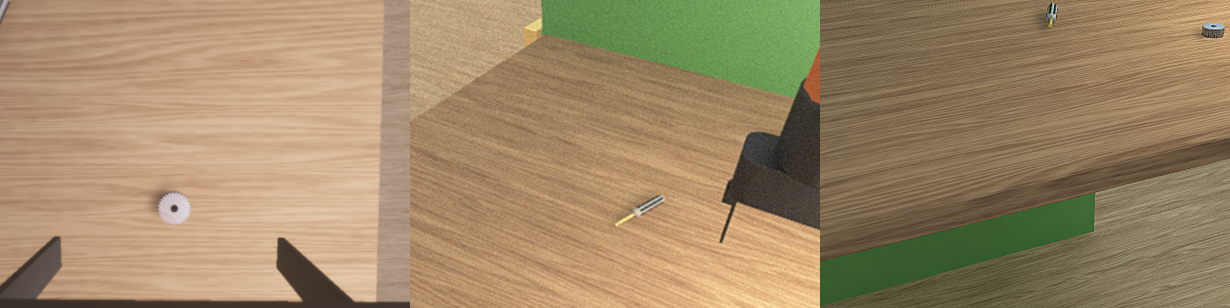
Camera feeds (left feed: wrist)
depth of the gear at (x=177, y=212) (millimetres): 289
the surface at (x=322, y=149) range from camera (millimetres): 322
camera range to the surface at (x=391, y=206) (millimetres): 1344
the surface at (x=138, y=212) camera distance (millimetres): 297
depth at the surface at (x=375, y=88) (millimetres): 328
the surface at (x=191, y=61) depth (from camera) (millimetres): 301
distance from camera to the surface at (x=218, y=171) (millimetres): 307
